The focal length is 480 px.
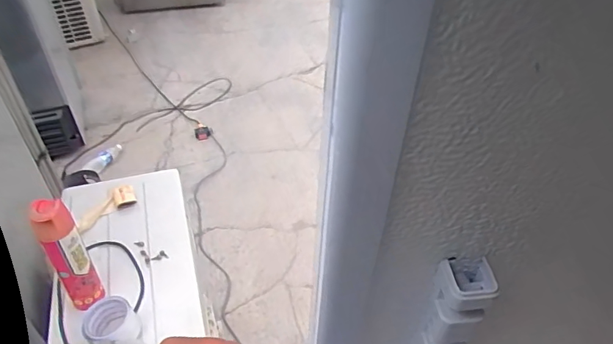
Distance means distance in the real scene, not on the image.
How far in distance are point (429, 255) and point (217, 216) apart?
1.944 m

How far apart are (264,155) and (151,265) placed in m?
1.401

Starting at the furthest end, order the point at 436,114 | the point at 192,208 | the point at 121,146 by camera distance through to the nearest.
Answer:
the point at 121,146 > the point at 192,208 > the point at 436,114

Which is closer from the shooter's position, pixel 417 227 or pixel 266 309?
pixel 417 227

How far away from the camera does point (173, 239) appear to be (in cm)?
112.3

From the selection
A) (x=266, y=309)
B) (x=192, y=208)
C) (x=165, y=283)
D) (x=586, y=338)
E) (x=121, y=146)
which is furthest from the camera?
(x=121, y=146)

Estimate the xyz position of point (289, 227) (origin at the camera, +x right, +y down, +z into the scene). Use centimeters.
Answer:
(-7.6, 24.4, 207.7)

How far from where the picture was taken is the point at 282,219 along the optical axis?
6.880 feet

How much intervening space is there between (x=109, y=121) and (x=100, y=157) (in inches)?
18.14

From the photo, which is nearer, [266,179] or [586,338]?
[586,338]

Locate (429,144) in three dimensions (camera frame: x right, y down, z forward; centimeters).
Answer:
(4.1, -0.9, 16.0)

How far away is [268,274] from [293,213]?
326 millimetres

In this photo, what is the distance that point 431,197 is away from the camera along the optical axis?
18.0cm

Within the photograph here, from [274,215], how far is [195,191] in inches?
17.52

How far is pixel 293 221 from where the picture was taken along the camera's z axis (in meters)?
2.100

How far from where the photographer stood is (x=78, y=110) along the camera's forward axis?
103.59 inches

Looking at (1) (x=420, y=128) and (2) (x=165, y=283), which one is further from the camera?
(2) (x=165, y=283)

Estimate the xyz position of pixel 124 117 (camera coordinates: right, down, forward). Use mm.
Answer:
(-1018, -305, 2660)

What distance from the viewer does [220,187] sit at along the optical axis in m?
2.279

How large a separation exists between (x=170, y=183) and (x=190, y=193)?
104.0 centimetres

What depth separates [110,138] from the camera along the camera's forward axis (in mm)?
2454

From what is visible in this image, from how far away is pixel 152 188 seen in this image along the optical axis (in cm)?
126.4

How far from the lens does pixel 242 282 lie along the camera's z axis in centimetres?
190.0
